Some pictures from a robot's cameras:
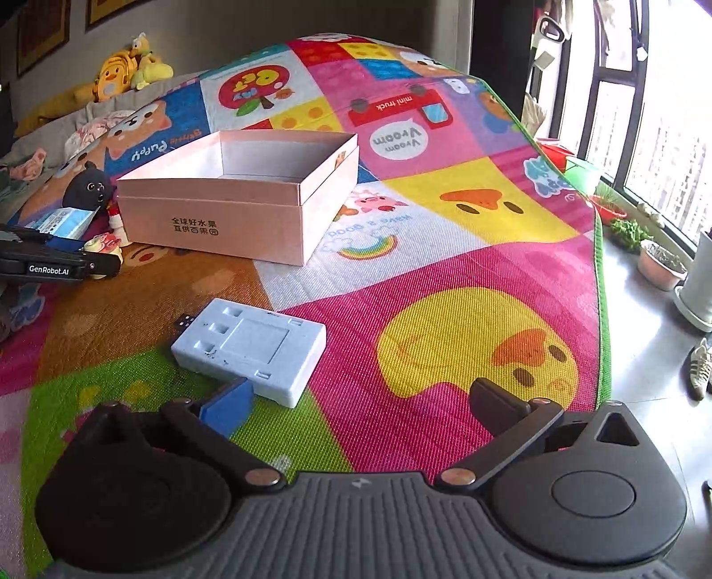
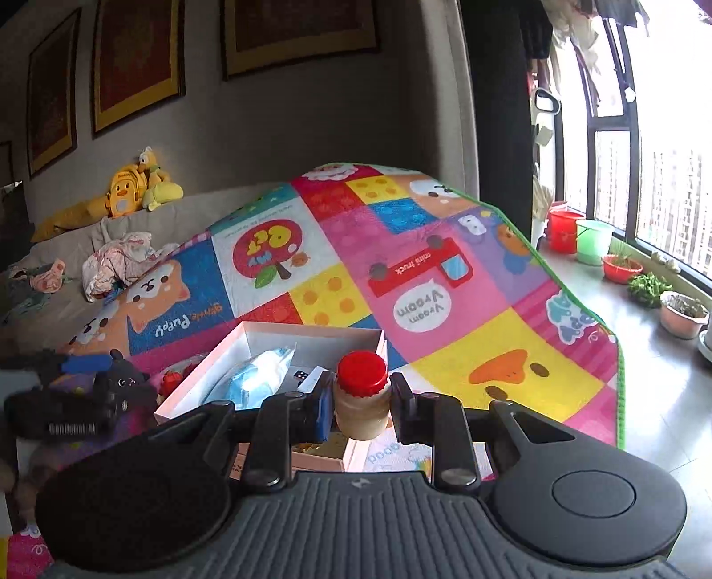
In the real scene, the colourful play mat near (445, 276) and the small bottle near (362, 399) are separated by 41.2 cm, point to point.
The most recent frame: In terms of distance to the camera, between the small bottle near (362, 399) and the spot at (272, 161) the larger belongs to the spot at (272, 161).
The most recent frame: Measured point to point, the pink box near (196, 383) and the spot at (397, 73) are 128.7 cm apart.
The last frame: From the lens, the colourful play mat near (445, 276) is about 50.0 cm away.
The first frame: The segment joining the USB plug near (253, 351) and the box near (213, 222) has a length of 13.2 cm.
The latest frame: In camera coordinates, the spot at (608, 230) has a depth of 199.7 cm.
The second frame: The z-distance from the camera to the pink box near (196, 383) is 32.8 cm.
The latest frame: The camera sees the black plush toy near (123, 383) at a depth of 34.0 cm.
